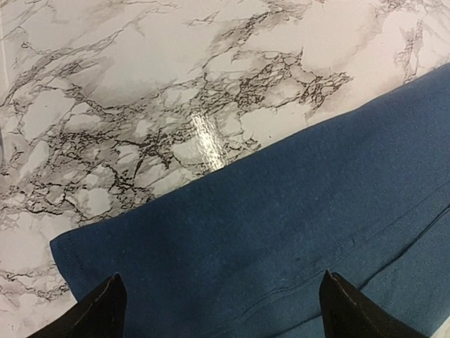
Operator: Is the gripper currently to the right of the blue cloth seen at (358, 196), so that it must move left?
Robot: no
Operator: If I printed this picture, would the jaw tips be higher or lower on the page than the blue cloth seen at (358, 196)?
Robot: lower
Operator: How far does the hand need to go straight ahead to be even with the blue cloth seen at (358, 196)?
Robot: approx. 10.7cm
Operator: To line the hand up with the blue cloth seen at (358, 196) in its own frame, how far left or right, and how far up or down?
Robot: right 11.5cm and down 3.0cm
